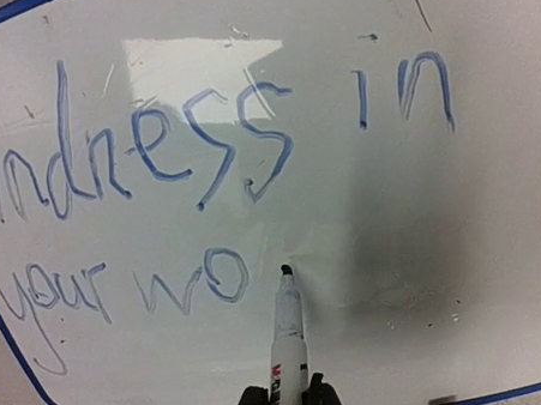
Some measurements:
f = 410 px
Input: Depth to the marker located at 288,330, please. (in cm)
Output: ~11.4 cm
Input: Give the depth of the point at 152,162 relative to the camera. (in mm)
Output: ~140 mm
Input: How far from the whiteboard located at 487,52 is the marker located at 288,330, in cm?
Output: ~10.7 cm
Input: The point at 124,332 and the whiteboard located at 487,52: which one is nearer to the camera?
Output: the whiteboard located at 487,52
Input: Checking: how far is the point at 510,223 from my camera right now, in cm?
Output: ~13.6 cm
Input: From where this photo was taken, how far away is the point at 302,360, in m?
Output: ~0.103 m
